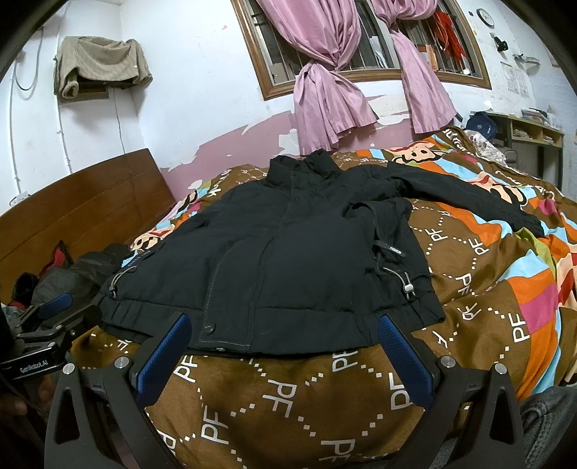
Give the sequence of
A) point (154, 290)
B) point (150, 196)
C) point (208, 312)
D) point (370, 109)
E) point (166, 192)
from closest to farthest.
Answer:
point (208, 312)
point (154, 290)
point (370, 109)
point (150, 196)
point (166, 192)

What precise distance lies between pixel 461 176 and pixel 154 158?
6.062 ft

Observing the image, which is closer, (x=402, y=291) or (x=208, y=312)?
(x=208, y=312)

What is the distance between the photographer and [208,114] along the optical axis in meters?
1.183

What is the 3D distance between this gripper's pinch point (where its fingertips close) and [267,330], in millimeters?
49

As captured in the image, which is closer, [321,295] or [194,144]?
[321,295]

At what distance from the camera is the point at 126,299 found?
21.0cm

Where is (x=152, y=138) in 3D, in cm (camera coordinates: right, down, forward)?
(-97.5, -83.1, 126.3)

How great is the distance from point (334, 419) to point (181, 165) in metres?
1.644

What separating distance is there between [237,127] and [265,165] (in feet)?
1.054

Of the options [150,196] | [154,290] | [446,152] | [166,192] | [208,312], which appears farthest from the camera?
[166,192]

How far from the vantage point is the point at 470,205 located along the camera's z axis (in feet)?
1.063

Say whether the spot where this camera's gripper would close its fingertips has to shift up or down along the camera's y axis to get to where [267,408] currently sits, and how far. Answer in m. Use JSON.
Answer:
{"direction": "down", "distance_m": 0.082}

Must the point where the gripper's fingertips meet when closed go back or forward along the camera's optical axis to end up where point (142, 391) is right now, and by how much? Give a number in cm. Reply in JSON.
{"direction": "back", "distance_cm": 7.4}

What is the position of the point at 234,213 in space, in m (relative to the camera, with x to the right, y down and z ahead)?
(-0.123, -0.094, 0.535)

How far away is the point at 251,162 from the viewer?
1.348 metres

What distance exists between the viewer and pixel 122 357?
63mm

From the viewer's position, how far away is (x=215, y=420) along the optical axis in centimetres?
13.1

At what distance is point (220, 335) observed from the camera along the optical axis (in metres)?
0.170

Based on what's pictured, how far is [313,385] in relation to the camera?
0.152 metres

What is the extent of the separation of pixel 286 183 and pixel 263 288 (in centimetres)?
54.7

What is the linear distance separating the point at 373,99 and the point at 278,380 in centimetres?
147.1

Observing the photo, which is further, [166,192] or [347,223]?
[166,192]

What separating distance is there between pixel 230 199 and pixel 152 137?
124.9 cm

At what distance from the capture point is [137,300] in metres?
0.207

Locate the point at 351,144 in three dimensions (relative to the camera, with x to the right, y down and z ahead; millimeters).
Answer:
(416, -665, 1219)

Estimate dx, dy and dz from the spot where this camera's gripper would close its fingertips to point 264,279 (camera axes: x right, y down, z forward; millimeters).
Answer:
(-19, -12, 65)
